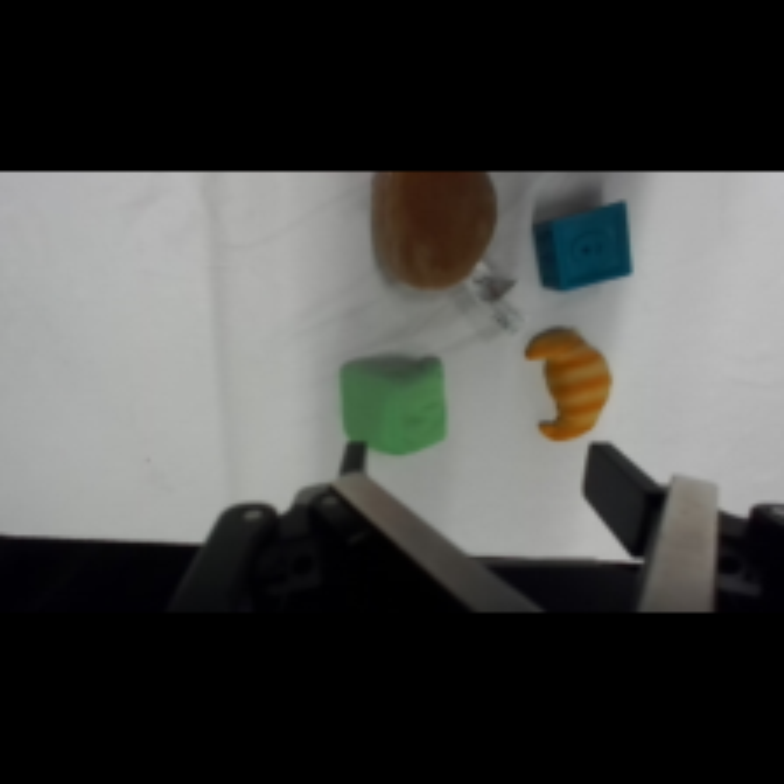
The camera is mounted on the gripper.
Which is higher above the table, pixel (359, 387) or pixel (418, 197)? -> pixel (418, 197)
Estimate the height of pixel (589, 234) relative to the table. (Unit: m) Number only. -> 0.050
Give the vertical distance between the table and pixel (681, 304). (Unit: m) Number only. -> 0.000
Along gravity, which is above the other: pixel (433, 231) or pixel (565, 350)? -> pixel (433, 231)
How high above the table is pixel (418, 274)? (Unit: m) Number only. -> 0.074
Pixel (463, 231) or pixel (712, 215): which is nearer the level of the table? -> pixel (712, 215)
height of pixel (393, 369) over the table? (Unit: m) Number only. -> 0.017
